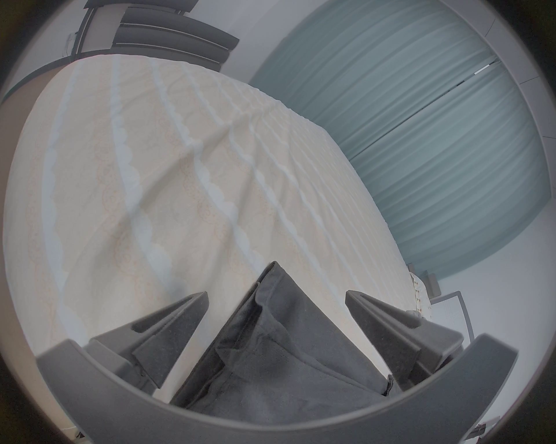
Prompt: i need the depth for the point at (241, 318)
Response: 11.1 cm

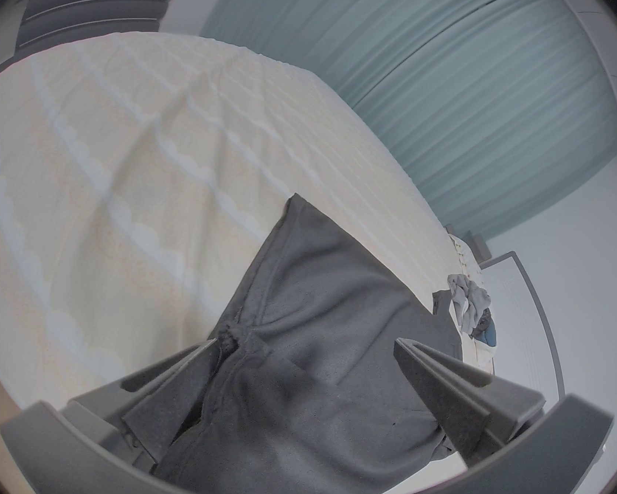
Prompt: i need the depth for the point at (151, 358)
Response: 8.1 cm

